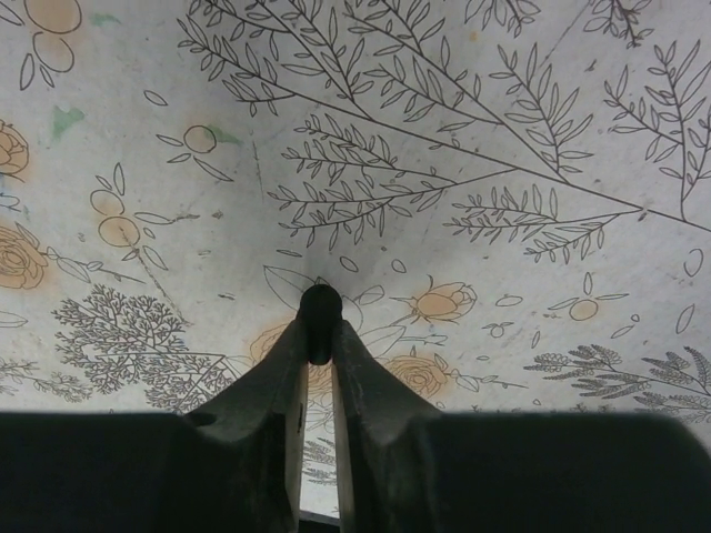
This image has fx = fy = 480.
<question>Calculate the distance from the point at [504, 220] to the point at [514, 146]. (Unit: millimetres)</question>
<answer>23</answer>
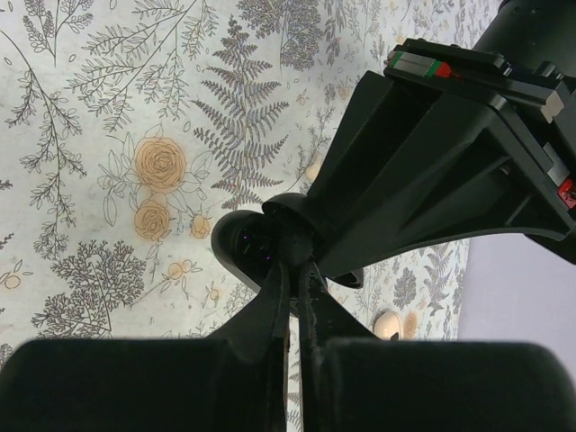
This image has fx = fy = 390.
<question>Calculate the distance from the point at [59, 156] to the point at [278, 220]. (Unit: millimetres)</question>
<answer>166</answer>
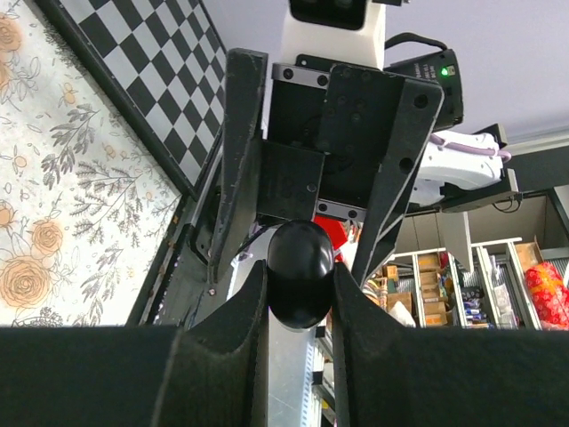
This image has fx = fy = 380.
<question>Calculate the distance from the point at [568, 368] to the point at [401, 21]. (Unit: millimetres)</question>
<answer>737</answer>
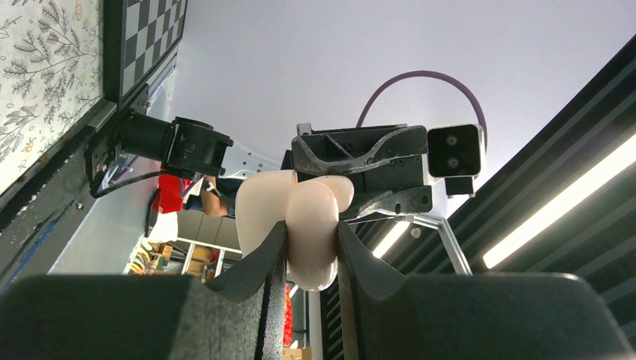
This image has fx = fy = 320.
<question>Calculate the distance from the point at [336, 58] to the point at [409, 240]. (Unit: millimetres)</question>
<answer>2905</answer>
